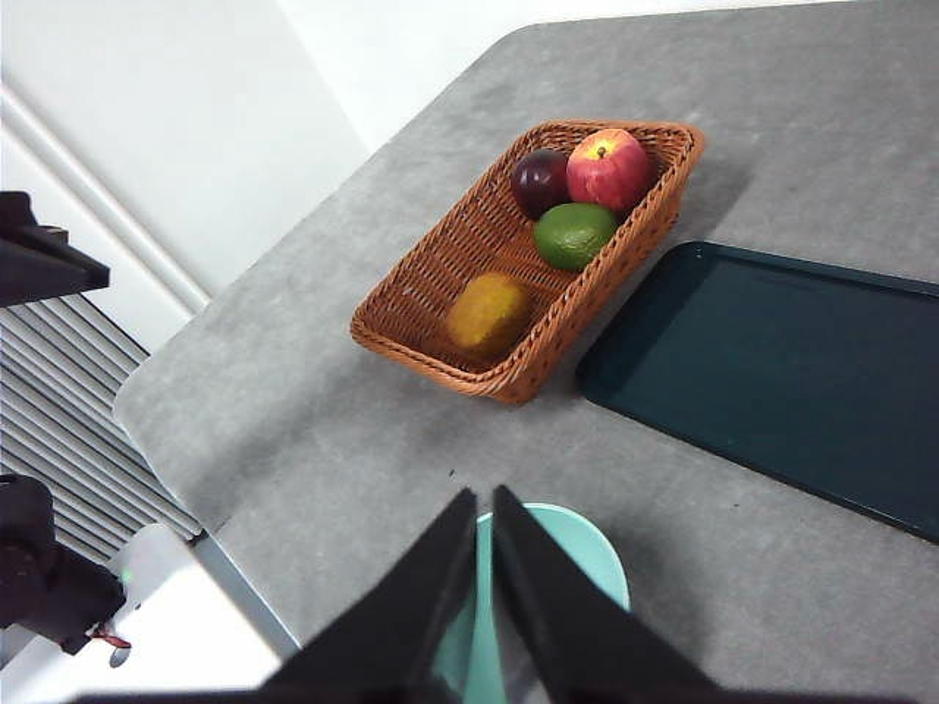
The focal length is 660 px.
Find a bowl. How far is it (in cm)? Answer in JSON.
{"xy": [602, 558], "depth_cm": 34.2}
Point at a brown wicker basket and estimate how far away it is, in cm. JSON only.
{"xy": [442, 264], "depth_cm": 59.6}
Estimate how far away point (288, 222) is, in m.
1.564
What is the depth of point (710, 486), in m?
0.395
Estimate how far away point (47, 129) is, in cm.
120.7
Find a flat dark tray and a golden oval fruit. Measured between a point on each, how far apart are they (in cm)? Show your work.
Flat dark tray: pixel (776, 367), depth ≈ 42.4 cm
Golden oval fruit: pixel (490, 313), depth ≈ 49.6 cm
Gap in the image plane ≈ 18.6 cm
Depth gap = 49.6 - 42.4 = 7.2 cm
Distance = √(gap in the image plane² + depth gap²) = √(18.6² + 7.2²) = 19.9 cm
